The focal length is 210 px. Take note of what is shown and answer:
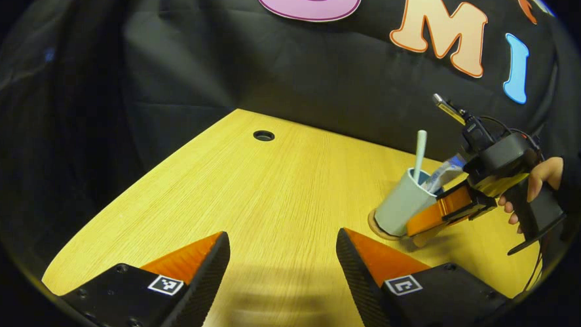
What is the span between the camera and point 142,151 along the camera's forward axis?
0.66m

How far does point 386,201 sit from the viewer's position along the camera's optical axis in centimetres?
30.9

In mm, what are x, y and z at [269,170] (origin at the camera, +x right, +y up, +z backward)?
(-40, -16, -396)

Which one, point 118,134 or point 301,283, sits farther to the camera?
point 118,134

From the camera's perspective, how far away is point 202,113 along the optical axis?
597mm

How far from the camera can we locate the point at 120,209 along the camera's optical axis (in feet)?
0.74

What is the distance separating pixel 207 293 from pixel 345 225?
26.3 centimetres

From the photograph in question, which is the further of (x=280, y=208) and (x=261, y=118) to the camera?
(x=261, y=118)

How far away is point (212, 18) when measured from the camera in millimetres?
407

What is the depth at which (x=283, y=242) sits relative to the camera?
0.27m

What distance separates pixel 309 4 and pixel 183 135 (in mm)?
600

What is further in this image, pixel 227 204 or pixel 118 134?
pixel 118 134

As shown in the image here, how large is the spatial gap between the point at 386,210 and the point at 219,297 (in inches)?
10.78

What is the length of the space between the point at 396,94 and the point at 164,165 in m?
0.59

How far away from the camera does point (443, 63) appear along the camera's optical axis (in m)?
0.40

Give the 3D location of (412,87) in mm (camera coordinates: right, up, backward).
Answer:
(340, 229, -469)

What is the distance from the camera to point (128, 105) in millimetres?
548

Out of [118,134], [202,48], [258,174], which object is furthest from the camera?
[118,134]

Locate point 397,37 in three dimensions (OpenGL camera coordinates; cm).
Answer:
(28.0, 35.6, -39.1)

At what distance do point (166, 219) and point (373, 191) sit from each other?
372 millimetres

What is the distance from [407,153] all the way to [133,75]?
0.94m

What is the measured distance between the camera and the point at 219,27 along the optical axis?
1.401ft

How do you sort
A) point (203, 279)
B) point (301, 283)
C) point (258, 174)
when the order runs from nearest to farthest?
point (203, 279)
point (301, 283)
point (258, 174)
